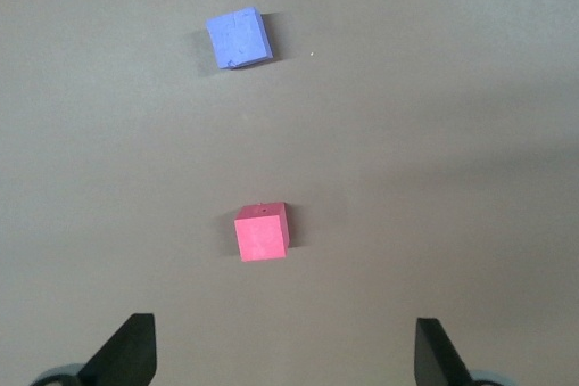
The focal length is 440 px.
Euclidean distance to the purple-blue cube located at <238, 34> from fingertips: 43 centimetres
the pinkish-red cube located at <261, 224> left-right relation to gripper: left
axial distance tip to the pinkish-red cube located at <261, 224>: 41 centimetres
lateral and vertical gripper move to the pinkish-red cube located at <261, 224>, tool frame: 6 centimetres left / 4 centimetres down
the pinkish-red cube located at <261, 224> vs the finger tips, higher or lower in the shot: higher
